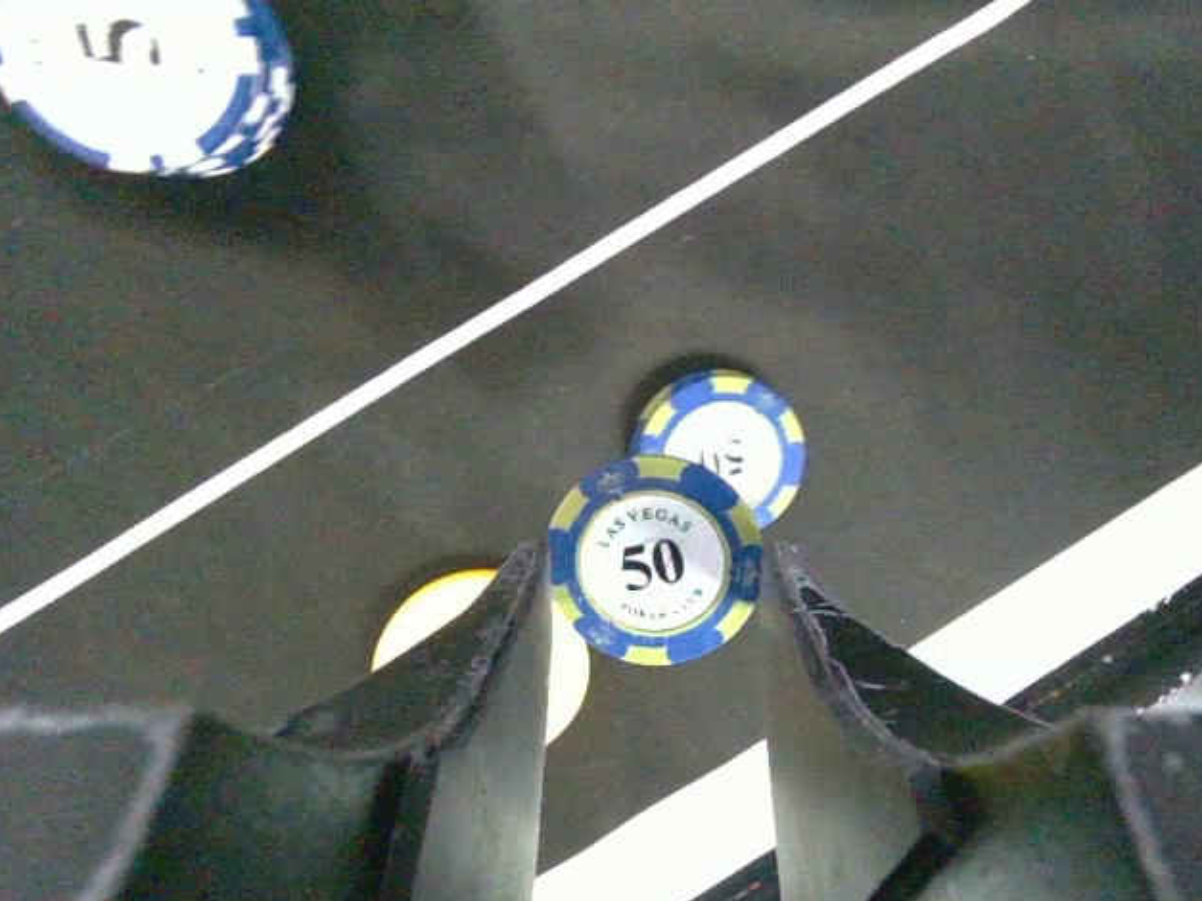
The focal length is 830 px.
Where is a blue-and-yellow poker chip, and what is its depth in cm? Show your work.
Position in the image: (650, 531)
Opposite edges: (655, 457), (655, 664)
Apparent size = 664 − 457 = 207 px
True size ≈ 3.8 cm
Distance from the camera = focal length × true size / apparent size = 830 × 3.8 / 207 = 15.2 cm
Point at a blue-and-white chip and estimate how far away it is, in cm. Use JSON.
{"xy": [148, 81], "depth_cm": 13.6}
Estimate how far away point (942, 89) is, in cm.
18.9
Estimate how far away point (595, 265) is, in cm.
18.5
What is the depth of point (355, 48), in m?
0.17
